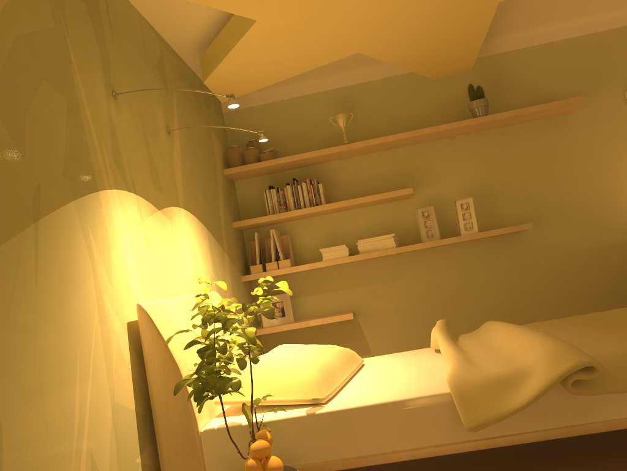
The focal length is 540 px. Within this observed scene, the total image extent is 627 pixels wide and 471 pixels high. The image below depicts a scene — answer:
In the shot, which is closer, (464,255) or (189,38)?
(189,38)

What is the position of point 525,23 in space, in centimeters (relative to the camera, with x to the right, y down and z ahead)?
(153, -153, 393)

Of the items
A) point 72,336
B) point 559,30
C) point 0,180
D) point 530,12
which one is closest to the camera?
point 0,180

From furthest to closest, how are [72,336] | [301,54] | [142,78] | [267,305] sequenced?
[301,54] > [142,78] > [267,305] > [72,336]

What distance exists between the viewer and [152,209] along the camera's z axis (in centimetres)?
253

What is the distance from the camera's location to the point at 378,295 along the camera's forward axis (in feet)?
13.6

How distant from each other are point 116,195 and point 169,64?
1.33m

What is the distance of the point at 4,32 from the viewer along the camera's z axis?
1640 mm

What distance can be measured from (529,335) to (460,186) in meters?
2.11

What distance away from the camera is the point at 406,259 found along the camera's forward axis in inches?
163

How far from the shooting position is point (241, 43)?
9.46ft

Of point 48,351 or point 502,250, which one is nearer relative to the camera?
point 48,351

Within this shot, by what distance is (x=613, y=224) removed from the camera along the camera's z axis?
398 cm

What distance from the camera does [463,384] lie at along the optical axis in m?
1.90

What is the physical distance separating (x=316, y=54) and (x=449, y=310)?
6.87 feet

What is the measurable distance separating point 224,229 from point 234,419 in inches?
72.2

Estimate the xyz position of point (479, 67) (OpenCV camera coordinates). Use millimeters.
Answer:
(1272, -1282, 4156)

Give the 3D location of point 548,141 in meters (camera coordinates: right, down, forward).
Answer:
(1.76, -0.70, 4.07)

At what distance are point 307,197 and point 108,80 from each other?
75.7 inches

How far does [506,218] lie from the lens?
13.3ft

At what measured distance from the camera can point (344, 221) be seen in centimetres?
420

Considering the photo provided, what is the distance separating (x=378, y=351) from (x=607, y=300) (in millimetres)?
1705
